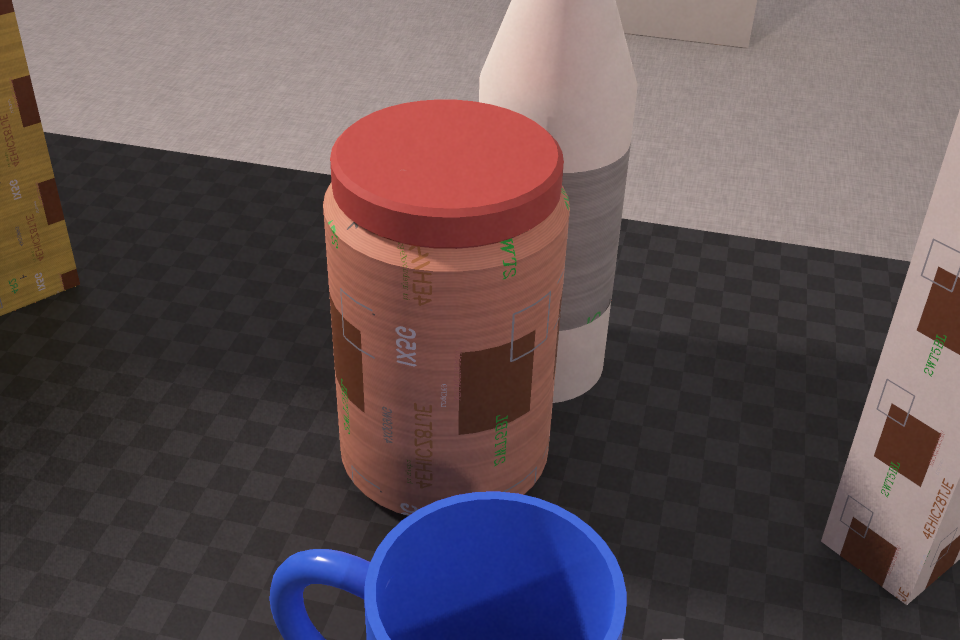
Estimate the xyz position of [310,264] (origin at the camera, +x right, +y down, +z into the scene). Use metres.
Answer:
(-0.086, -0.028, 0.559)

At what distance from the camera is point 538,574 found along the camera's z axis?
1.094ft

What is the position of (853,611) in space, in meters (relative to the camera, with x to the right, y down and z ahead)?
(0.134, 0.105, 0.396)

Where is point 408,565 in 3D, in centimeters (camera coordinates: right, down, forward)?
(-2.1, 7.1, 31.9)

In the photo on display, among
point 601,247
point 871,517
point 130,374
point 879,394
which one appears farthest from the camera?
point 130,374

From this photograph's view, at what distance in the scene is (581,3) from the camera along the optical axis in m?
0.384

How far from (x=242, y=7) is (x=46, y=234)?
108.35 inches

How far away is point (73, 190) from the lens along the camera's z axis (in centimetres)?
60.9

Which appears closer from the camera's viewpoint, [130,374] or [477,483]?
[477,483]

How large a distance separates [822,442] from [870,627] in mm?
94

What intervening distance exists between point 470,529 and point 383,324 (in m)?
0.079

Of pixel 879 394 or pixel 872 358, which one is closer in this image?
pixel 879 394

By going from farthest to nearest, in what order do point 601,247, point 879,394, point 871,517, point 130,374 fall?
point 130,374, point 601,247, point 871,517, point 879,394

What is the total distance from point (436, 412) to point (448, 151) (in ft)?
0.295

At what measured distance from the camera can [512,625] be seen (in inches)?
13.88

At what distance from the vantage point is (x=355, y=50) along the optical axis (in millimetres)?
2887

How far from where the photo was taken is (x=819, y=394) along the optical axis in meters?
0.490

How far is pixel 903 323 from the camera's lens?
1.158 ft

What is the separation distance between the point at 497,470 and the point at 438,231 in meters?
0.108

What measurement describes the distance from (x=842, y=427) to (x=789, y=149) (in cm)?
216.7

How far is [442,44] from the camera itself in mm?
2931

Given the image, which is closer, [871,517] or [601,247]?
[871,517]

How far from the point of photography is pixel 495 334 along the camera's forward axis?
1.206 ft
